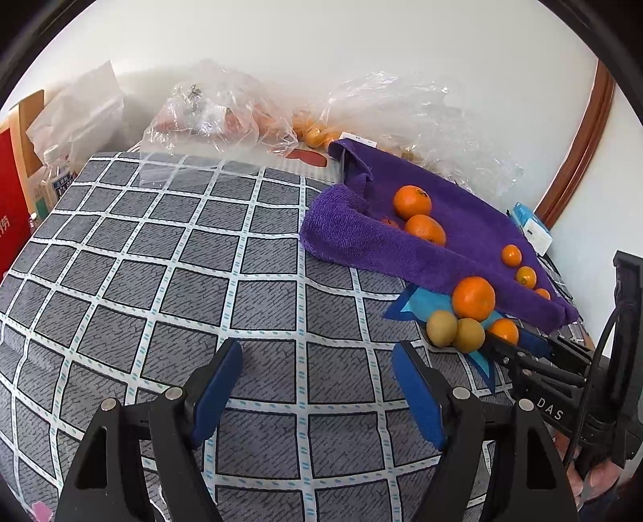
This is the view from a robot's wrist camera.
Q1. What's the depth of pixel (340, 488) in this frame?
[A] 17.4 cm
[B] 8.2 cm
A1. [B] 8.2 cm

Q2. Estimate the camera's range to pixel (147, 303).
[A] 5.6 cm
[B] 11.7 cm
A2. [B] 11.7 cm

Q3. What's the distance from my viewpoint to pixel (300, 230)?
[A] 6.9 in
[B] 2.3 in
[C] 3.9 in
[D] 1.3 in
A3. [A] 6.9 in

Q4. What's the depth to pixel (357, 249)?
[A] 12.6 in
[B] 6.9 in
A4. [B] 6.9 in

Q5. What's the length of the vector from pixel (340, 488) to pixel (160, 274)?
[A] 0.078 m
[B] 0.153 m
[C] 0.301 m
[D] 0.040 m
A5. [B] 0.153 m

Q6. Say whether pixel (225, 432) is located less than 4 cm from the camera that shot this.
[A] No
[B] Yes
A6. [A] No

